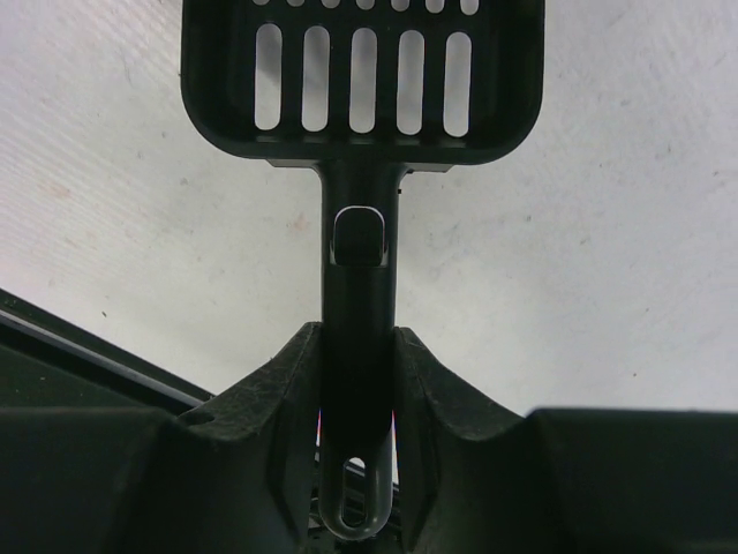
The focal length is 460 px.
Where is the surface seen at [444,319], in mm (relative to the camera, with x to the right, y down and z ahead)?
(45, 25, 262)

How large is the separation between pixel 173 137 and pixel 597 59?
6.85 inches

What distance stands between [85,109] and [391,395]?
6.13 inches

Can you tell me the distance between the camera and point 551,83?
0.185 m

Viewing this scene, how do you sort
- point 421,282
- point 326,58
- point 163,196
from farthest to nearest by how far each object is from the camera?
point 421,282
point 163,196
point 326,58

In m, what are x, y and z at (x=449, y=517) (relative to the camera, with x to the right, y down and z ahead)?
(0.011, 0.033, 0.062)

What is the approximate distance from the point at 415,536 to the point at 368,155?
9.0cm

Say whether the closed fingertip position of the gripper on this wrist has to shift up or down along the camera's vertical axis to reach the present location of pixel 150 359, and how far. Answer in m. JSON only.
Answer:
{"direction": "down", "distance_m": 0.029}

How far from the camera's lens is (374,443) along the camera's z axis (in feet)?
0.441

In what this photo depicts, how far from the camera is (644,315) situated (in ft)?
0.917

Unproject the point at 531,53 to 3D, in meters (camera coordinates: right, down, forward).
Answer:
(0.045, -0.061, 0.125)

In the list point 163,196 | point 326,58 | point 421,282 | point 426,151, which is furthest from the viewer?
point 421,282

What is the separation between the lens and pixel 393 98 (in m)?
0.134

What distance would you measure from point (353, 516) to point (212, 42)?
0.148 metres

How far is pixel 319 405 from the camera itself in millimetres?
131

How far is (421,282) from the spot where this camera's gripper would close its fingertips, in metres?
0.100

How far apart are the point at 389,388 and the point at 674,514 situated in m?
0.107

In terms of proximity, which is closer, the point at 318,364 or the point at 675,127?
the point at 318,364

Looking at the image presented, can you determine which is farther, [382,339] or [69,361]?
[69,361]

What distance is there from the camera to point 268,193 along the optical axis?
0.201 m

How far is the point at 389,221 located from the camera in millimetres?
127

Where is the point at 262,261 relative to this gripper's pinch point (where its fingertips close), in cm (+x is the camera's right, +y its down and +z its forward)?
(-4.8, -2.6, 7.4)

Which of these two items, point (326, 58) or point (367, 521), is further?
point (326, 58)

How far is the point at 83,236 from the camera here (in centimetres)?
20.4

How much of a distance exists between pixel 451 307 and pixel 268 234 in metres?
0.110

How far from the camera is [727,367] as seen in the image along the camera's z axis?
1.063ft

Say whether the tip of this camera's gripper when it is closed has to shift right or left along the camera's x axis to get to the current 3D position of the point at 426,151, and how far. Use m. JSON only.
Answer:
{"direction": "right", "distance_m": 0.019}
